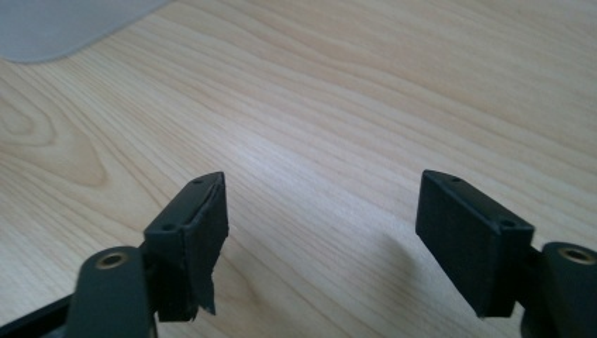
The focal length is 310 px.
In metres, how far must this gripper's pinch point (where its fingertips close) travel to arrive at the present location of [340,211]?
0.018

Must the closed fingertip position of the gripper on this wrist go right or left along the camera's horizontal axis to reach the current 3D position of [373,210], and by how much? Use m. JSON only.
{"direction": "right", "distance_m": 0.022}

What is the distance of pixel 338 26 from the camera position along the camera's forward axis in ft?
0.622

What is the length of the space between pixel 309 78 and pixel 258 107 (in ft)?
0.110

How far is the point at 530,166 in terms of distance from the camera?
13.6 cm

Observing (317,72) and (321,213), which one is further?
(317,72)

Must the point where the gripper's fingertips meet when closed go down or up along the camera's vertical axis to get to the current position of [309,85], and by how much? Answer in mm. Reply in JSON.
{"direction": "up", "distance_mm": 51}

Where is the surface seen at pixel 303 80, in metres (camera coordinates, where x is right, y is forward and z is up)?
(0.003, 0.163, 0.047)

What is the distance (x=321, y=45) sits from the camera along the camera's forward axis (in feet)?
0.589

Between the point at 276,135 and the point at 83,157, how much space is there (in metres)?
0.087

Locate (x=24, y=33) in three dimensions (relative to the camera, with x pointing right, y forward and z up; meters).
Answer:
(-0.164, 0.183, 0.081)

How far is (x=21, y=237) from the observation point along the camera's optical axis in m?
0.115

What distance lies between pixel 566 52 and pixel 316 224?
18.4cm

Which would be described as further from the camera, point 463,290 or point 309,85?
point 309,85

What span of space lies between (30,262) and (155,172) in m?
0.053

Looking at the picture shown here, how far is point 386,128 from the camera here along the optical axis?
14.7 centimetres

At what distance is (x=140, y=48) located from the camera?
176 millimetres

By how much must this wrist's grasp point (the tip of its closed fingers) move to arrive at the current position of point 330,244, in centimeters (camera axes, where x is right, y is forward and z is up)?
(0.3, 0.4, -2.2)

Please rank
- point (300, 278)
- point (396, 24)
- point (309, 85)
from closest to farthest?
1. point (300, 278)
2. point (309, 85)
3. point (396, 24)

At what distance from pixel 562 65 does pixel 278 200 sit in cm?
17.9

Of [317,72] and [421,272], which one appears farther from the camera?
[317,72]

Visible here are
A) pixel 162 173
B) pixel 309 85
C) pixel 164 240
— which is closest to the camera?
pixel 164 240

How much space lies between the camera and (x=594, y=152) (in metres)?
0.140

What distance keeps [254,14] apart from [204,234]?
16.8 centimetres

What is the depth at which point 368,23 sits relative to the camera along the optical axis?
192mm

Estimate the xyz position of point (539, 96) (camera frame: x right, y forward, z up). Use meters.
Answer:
(0.127, 0.159, 0.038)

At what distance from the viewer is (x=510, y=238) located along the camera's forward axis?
62 millimetres
